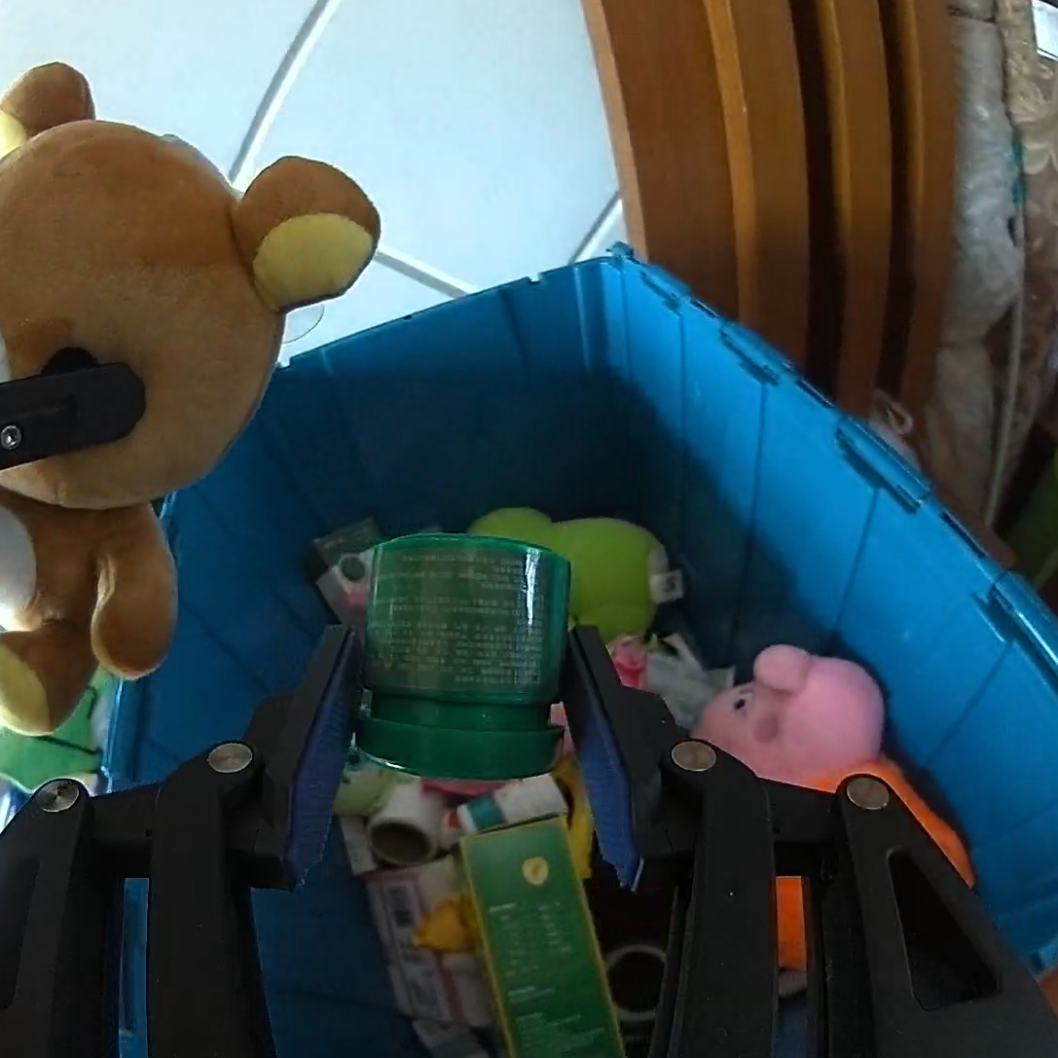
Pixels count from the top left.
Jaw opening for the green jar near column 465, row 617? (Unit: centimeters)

Probably around 3.4 cm.

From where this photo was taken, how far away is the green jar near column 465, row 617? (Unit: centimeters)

It's roughly 9.8 cm from the lens.

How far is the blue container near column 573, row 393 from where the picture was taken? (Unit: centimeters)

The camera is 52.8 cm from the blue container near column 573, row 393.

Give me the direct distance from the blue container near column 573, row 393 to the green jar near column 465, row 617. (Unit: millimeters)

My estimate is 452 mm.

